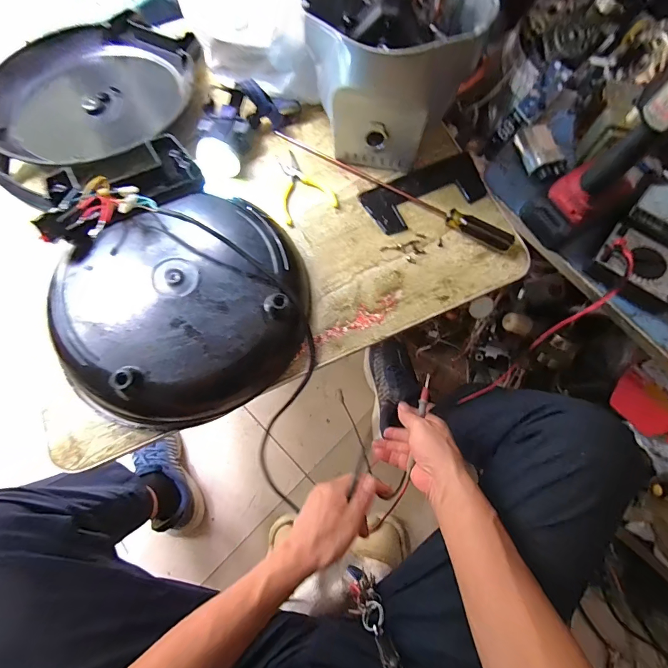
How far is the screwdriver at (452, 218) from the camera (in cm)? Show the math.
Edge pixels: (275, 130), (509, 247)
Actual size parallel to the image plane ~ 37.0 cm
Apparent size = sqrt((509 - 275)**2 + (247 - 130)**2) = 262 px
Focal length ~ 370 px
Distance = focal length * actual size / apparent size = 370 * 37.0 / 262 = 52.3 cm
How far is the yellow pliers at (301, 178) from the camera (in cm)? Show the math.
Edge pixels: (289, 150), (292, 227)
Actual size parallel to the image plane ~ 11.2 cm
Apparent size = sqrt((292 - 289)**2 + (227 - 150)**2) = 77 px
Distance = focal length * actual size / apparent size = 370 * 11.2 / 77 = 53.8 cm
